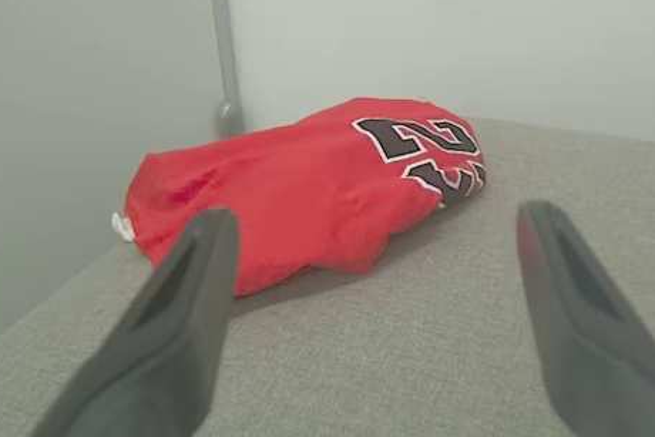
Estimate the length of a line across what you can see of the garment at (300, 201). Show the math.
Actual size ≈ 22.2 cm
Endpoints: (137, 246), (482, 152)
Size in pixels = √((482 − 137)² + (246 − 152)²) = 358 px
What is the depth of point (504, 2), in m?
0.761
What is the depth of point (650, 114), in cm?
75.2
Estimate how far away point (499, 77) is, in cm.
80.2
